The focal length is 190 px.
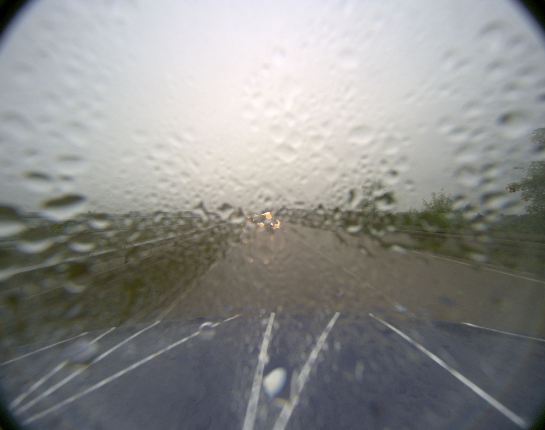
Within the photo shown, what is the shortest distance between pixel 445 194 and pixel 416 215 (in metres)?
2.16

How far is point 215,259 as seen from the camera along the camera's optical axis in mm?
6999

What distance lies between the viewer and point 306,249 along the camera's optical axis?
9.20 meters

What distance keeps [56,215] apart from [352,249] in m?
18.6

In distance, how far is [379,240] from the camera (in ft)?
34.6

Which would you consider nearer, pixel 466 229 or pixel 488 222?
pixel 488 222

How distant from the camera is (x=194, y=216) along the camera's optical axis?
18207 millimetres

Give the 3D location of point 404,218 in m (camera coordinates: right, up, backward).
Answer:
(9.81, -0.06, -14.33)

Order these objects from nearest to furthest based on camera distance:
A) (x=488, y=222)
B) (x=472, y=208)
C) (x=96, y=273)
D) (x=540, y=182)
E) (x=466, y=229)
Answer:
(x=96, y=273)
(x=540, y=182)
(x=488, y=222)
(x=466, y=229)
(x=472, y=208)

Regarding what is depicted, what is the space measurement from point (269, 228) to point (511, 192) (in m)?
15.3

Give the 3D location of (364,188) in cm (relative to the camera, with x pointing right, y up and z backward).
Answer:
(965, 305, -2034)

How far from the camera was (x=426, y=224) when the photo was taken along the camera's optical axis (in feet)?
39.1

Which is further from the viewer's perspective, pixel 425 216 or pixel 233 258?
pixel 425 216

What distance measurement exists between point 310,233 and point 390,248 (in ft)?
26.0

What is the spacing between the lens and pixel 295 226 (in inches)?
1073

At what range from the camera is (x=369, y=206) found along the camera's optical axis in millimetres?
19674

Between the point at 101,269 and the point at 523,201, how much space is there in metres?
14.1

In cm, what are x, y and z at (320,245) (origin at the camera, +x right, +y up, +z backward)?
(248, -150, -1002)

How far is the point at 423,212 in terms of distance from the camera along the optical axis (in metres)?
14.3

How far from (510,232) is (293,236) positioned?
35.0ft

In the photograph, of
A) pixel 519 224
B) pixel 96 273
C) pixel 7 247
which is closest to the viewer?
pixel 96 273

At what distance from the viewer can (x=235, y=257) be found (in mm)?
7551

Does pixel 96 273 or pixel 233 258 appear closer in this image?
pixel 96 273
